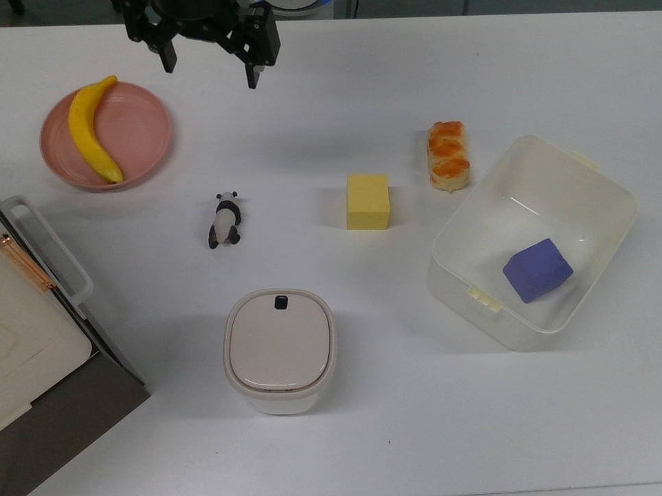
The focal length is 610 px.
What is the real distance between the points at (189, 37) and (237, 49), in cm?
5.1
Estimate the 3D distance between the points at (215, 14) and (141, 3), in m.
0.078
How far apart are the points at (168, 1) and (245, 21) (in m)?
0.077
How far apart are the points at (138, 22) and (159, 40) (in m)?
0.027
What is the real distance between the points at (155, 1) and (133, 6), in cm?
5.3
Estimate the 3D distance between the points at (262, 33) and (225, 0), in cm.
4.5
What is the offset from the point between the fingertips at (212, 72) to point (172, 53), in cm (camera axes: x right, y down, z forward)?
-4.2, -1.8, -1.0
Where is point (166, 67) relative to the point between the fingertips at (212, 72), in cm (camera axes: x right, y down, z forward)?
-4.8, -0.3, -0.9
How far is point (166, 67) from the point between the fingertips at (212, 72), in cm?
4.9
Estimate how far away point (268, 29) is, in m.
0.594
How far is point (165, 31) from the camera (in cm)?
60.0
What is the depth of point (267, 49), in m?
0.601
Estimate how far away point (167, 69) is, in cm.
66.5
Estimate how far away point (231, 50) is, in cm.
60.6
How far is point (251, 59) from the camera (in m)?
0.619
